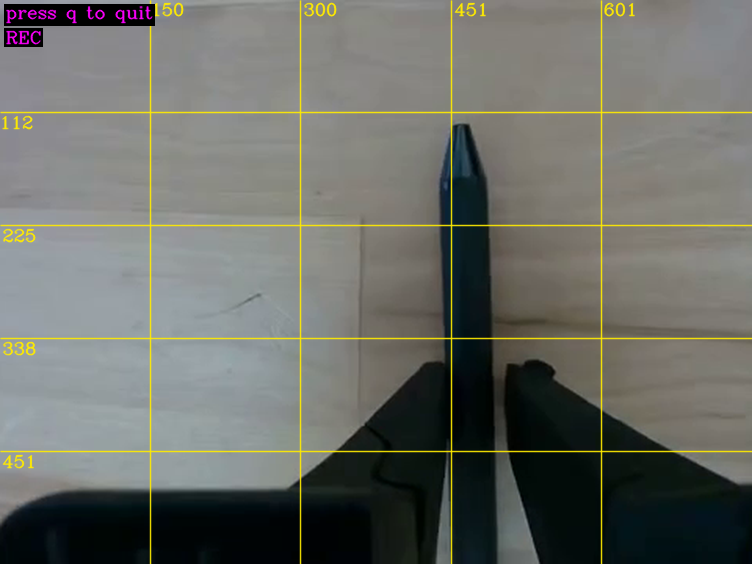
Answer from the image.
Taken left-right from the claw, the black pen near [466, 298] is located 2 mm to the left.
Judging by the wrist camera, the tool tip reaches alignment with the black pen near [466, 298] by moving up.
